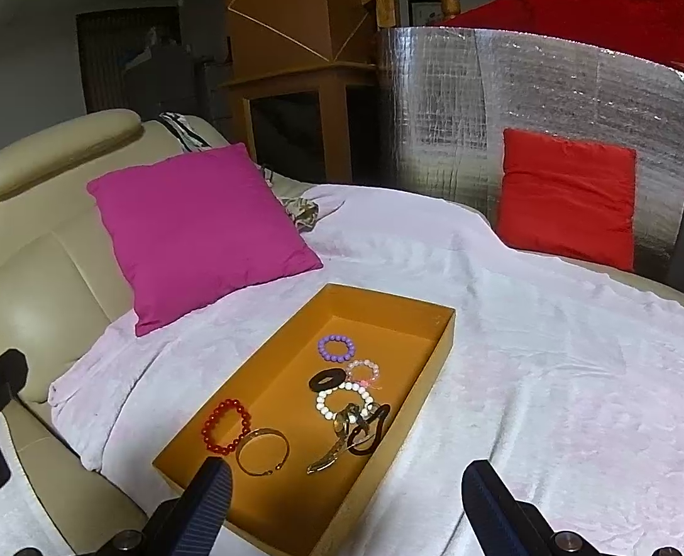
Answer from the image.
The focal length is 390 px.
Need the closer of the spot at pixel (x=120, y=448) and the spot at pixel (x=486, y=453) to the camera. the spot at pixel (x=486, y=453)
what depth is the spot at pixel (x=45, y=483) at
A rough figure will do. 0.37 meters
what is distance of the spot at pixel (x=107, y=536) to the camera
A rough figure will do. 0.34 meters
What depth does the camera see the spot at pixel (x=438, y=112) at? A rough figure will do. 1.16 meters
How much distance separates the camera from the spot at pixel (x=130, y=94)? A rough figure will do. 3.83 meters
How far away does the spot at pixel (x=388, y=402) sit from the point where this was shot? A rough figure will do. 0.44 meters
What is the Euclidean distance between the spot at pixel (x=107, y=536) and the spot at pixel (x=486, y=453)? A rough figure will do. 0.48 meters
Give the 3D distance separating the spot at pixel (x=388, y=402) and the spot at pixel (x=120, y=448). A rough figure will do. 0.38 meters
